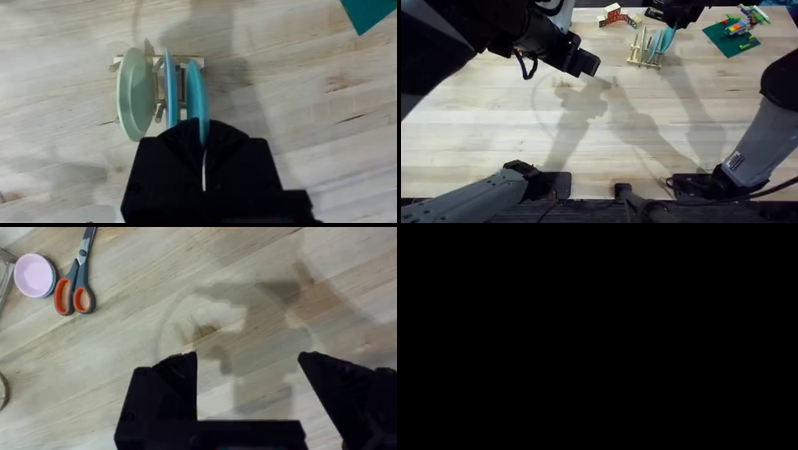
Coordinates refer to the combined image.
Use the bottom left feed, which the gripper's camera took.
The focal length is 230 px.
Question: What gripper opening do I need for the small pink dish located at 35,275? Use cm. No need to be exact. Leave out the unit.
Answer: 9

